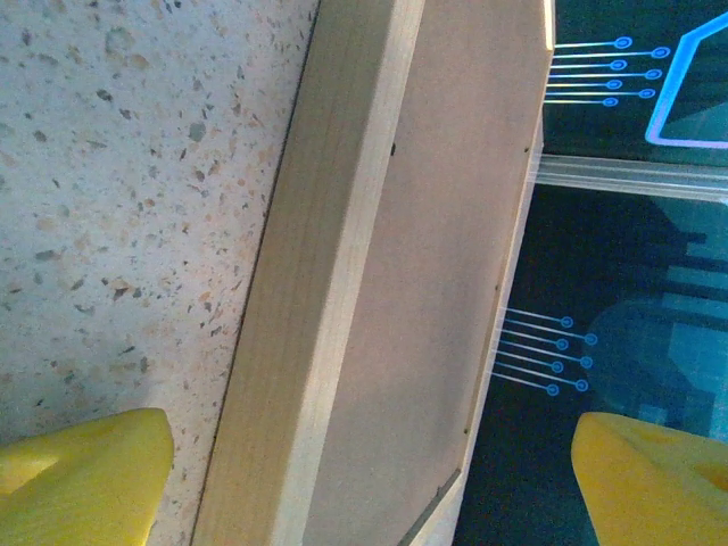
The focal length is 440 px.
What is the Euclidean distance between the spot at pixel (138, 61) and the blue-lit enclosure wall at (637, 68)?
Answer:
It's about 606 millimetres.
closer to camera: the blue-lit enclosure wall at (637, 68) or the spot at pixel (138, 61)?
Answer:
Pretty sure it's the spot at pixel (138, 61).
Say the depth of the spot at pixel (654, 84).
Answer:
The camera is 537 millimetres from the spot at pixel (654, 84).
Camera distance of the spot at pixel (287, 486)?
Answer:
Its depth is about 118 millimetres.
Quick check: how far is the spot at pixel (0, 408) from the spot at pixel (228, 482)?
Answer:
65 millimetres
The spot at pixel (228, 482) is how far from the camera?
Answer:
Maybe 124 millimetres.
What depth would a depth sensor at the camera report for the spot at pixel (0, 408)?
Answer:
It's about 75 millimetres away.
